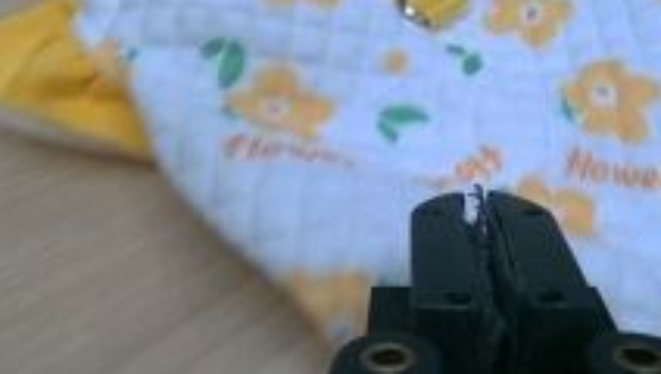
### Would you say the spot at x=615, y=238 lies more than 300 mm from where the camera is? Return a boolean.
false

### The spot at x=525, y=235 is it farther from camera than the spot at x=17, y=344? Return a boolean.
false

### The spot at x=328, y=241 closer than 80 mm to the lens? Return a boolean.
false

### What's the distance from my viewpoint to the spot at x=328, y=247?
149 mm

